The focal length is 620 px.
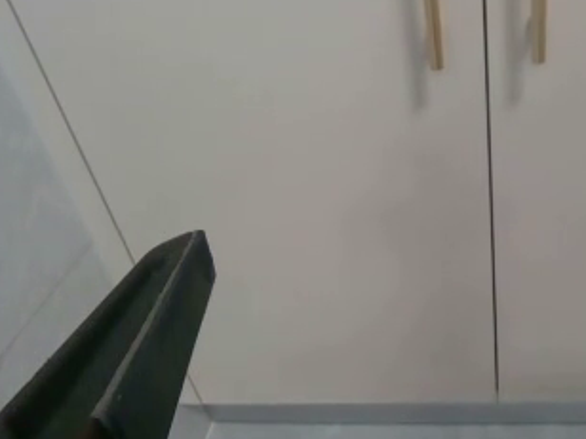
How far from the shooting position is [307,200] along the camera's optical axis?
642mm

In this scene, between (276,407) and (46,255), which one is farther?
(276,407)

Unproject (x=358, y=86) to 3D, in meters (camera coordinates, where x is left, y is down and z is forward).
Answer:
(-0.060, -0.119, 0.561)

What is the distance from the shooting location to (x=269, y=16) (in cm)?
54.5

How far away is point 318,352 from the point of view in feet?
2.521

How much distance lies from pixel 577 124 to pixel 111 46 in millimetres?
424

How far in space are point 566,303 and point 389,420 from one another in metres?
0.355

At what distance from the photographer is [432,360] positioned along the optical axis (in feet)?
2.423

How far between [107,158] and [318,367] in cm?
35.2

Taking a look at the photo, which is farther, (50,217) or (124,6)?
(50,217)

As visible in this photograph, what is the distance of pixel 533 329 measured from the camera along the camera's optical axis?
2.227ft

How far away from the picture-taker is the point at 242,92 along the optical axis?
0.589 meters

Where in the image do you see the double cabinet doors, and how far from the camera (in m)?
(486, 154), 0.569 m

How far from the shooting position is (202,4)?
55.2 cm

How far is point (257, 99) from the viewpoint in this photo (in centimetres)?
59.0

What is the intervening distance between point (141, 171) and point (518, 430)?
2.005 feet

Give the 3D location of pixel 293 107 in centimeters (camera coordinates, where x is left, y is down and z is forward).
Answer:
(-0.3, -10.3, 58.6)

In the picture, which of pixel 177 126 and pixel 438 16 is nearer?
pixel 438 16
